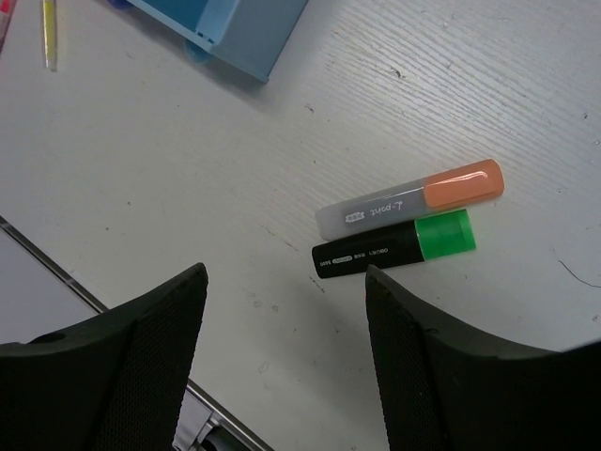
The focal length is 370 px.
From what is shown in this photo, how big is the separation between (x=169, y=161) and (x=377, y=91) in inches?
6.74

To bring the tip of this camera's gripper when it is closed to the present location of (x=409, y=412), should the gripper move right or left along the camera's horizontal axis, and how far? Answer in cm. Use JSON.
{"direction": "right", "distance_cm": 3.3}

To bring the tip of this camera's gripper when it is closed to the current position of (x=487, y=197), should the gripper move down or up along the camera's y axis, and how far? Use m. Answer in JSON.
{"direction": "up", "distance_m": 0.037}

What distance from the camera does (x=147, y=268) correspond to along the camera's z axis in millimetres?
321

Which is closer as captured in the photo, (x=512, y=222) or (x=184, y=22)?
(x=512, y=222)

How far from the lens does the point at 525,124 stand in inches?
8.56

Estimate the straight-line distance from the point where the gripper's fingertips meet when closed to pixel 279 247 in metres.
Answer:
0.130

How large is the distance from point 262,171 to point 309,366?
0.154m

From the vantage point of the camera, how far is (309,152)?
0.858 feet

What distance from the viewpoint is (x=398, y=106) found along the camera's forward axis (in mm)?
239

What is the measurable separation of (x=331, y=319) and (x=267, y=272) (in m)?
0.061

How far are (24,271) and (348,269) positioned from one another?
13.11 inches

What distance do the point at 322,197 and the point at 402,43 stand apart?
112 millimetres

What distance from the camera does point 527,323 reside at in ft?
0.759

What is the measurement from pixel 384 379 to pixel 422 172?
0.160 meters

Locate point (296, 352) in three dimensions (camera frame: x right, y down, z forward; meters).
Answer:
(-0.004, 0.095, 0.287)

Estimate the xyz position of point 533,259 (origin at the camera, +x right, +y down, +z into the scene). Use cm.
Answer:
(14.4, 1.8, 22.6)

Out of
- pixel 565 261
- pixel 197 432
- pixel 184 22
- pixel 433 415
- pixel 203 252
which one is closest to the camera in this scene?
pixel 433 415

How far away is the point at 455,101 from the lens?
0.747 ft

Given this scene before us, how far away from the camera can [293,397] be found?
0.293m

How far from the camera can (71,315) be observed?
354 mm

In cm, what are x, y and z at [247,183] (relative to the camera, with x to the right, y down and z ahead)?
(-4.1, -3.6, 28.0)

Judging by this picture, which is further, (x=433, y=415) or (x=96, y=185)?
(x=96, y=185)

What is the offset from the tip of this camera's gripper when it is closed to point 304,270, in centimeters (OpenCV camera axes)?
(0.9, 1.2, 12.5)

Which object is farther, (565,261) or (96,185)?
(96,185)

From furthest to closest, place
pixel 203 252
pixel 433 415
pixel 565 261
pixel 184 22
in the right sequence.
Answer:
pixel 203 252 > pixel 184 22 > pixel 565 261 > pixel 433 415

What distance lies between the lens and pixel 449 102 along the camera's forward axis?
22.9 cm
